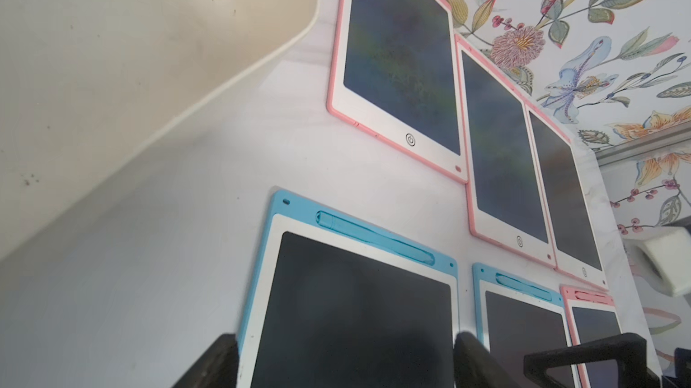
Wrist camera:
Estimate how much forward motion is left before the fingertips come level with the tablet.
Around 7 centimeters
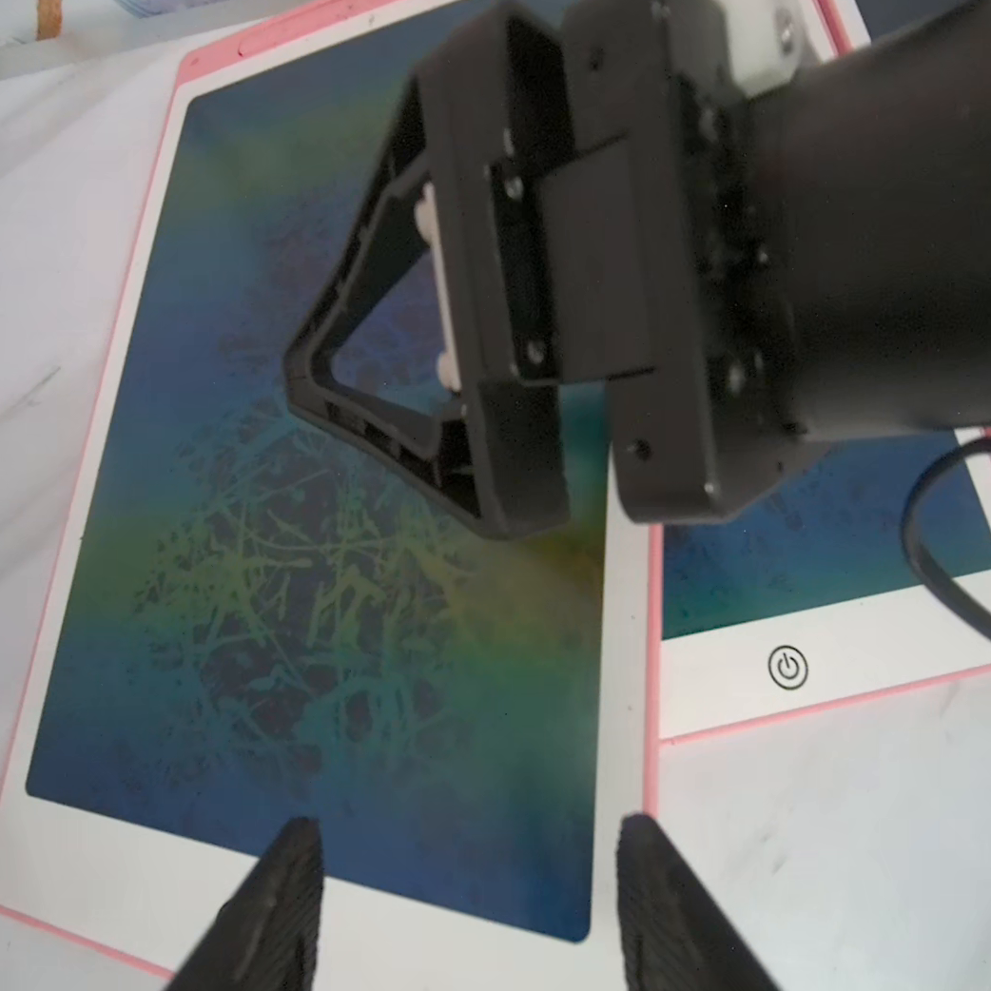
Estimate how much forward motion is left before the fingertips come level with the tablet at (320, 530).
Around 8 centimeters
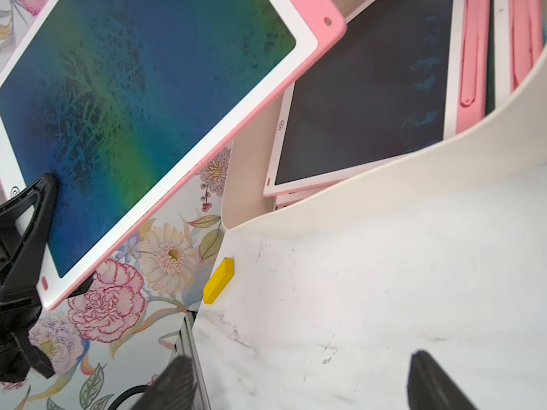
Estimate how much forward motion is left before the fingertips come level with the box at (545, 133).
Around 9 centimeters
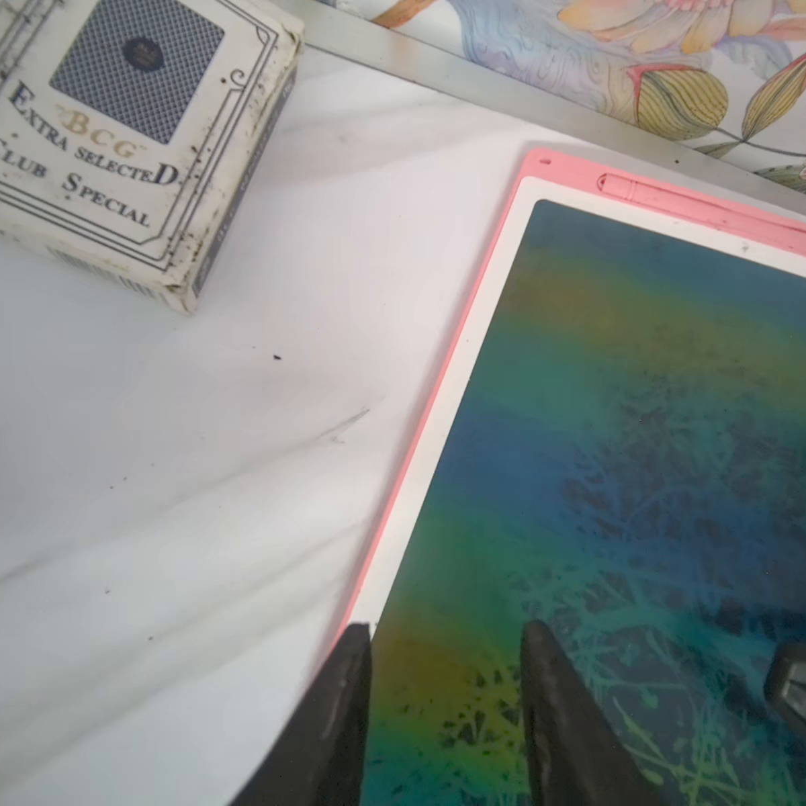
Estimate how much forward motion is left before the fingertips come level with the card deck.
Around 7 centimeters
